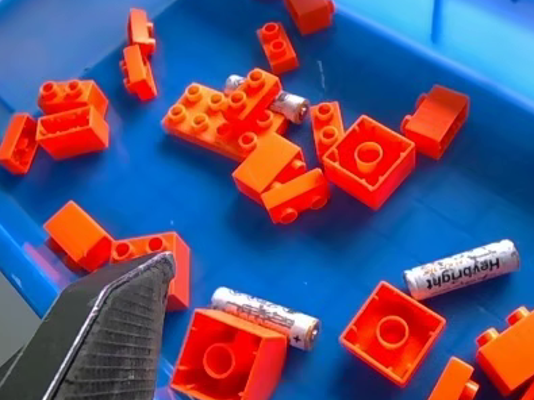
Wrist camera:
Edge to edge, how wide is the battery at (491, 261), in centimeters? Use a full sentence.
In reality, the battery at (491, 261) is 1.3 centimeters wide.
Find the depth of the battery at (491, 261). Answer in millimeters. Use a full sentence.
The battery at (491, 261) is at a depth of 209 millimeters.
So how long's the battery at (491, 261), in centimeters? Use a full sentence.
At full length, the battery at (491, 261) measures close to 4.5 centimeters.
